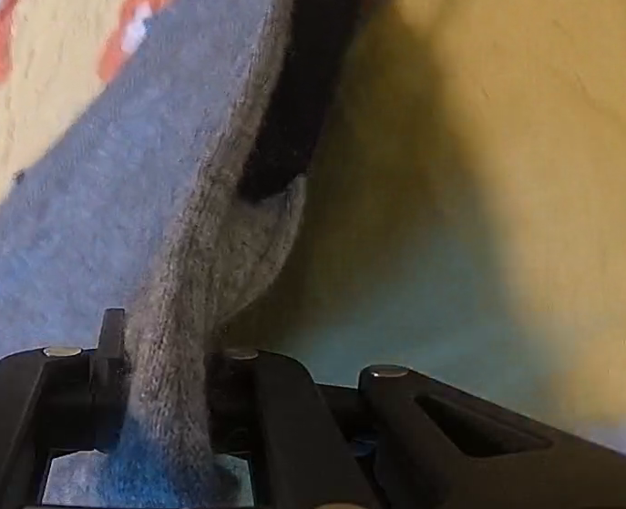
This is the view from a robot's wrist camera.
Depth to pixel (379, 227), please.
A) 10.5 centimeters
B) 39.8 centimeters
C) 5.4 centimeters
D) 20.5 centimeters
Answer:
D
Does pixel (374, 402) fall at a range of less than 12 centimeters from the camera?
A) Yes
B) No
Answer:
A
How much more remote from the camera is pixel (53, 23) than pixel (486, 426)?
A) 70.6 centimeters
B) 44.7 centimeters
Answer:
B
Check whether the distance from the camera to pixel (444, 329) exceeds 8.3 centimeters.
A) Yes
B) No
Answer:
A
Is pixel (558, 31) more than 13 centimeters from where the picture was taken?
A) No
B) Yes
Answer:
B
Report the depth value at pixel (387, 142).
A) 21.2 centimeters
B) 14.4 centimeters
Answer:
A
